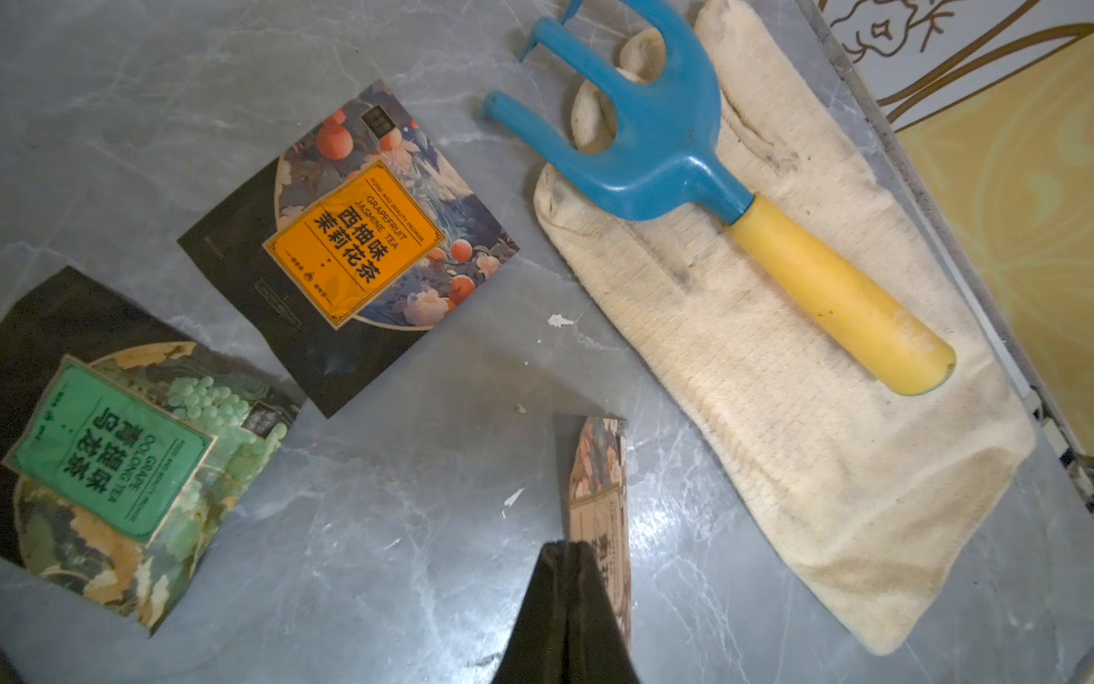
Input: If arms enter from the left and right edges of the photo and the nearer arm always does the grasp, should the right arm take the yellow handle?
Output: yes
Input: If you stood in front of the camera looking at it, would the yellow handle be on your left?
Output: yes
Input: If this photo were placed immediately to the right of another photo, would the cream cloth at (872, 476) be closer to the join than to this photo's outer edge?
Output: no
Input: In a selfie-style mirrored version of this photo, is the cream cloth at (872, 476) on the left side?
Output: yes
